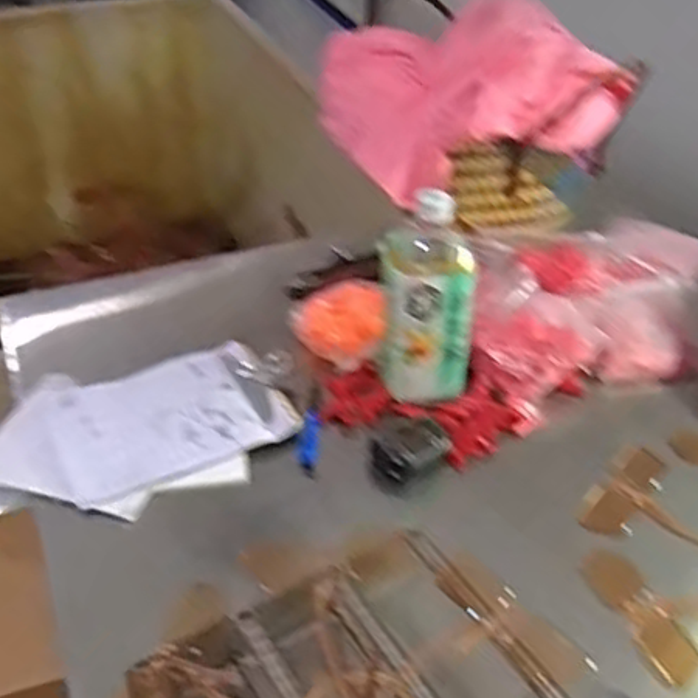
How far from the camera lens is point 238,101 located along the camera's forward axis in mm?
2272

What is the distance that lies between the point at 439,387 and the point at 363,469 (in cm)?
11.5

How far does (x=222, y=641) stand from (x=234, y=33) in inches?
74.17

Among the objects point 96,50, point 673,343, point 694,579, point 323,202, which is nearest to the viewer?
point 694,579

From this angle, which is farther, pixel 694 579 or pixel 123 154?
pixel 123 154

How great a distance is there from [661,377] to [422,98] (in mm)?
398

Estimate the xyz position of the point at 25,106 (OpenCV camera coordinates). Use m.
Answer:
(-0.762, -0.573, 2.106)

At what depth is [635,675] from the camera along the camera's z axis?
2.193 ft

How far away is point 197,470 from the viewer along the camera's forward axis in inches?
32.19

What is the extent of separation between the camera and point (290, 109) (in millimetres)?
2303

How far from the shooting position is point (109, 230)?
6.646 ft

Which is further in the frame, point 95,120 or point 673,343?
point 95,120

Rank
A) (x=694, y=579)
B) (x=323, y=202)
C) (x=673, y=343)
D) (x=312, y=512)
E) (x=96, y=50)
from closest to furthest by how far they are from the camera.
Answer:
(x=694, y=579), (x=312, y=512), (x=673, y=343), (x=96, y=50), (x=323, y=202)

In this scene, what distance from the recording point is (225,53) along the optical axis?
7.297 feet

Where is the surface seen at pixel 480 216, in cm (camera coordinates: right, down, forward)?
(15.1, -15.2, 100.9)

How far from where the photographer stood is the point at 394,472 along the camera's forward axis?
826 millimetres

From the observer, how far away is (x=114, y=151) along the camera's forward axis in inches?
87.76

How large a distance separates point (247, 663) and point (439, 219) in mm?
412

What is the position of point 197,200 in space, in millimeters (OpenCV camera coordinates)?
(-396, -389, 2328)

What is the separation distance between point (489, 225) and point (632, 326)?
0.197 metres

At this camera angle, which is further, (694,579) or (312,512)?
(312,512)

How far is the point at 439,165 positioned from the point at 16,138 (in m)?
1.523

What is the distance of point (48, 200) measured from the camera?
2224mm
